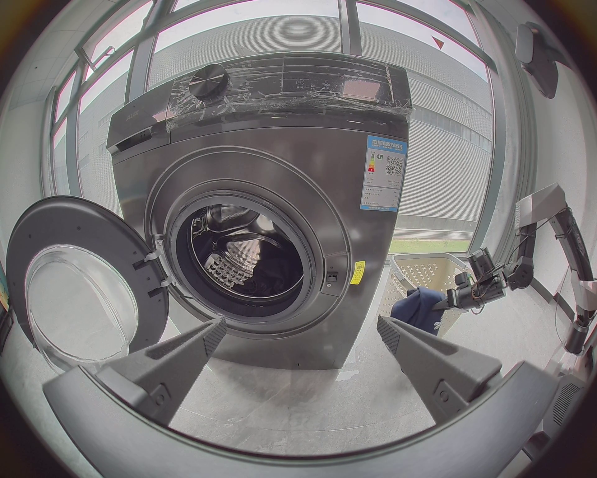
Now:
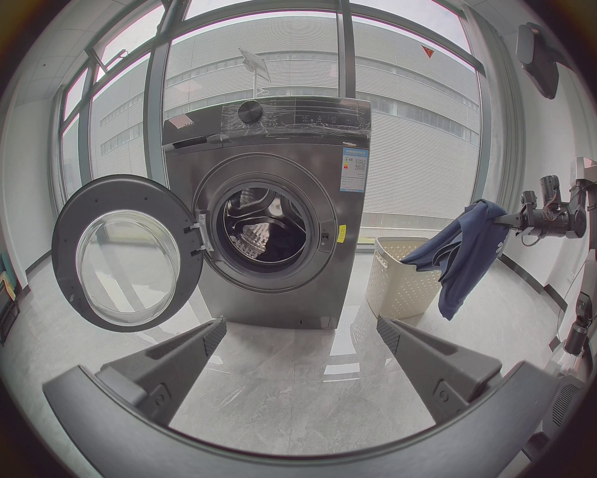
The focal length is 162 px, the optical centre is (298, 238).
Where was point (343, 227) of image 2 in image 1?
[361, 264]
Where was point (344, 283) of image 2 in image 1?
[355, 329]
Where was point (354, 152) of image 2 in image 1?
[385, 145]
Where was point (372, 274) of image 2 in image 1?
[384, 299]
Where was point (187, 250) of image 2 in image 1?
[142, 290]
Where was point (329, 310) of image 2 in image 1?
[333, 353]
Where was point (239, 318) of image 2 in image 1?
[224, 356]
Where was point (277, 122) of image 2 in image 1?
[251, 93]
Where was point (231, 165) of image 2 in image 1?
[185, 169]
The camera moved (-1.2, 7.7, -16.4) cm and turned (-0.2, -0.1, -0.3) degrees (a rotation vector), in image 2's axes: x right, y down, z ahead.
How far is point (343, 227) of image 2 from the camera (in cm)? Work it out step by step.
In image 1: (361, 264)
Lens distortion: small
Without the rotation = (361, 264) rotated by (0.2, 0.1, 0.3) degrees = (361, 264)
Disparity in y = 264 - 227 = 37 px
Pixels from centre = 264 - 238 = 26 px
Depth = (focal length · move down - pixels from centre · move ahead) / disparity = (162 · 7.7 - 26 · (-16.4)) / 37 = (1247.4 - (-426.4)) / 37 = 1673.8 / 37 = 45.2 cm
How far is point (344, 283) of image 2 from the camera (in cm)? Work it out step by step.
In image 1: (355, 329)
Lens distortion: too large to triangulate
Estimated depth ≈ 53.7 cm
